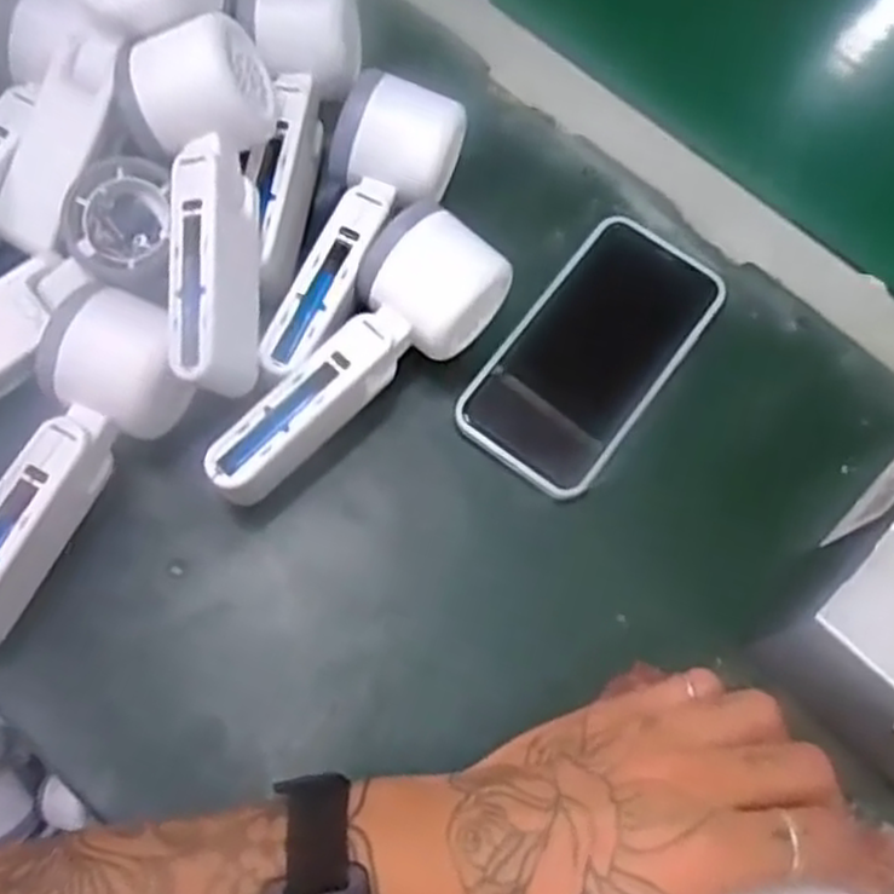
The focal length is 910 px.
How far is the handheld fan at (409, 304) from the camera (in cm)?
41.7
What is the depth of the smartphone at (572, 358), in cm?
44.8
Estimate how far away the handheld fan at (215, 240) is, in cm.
40.3
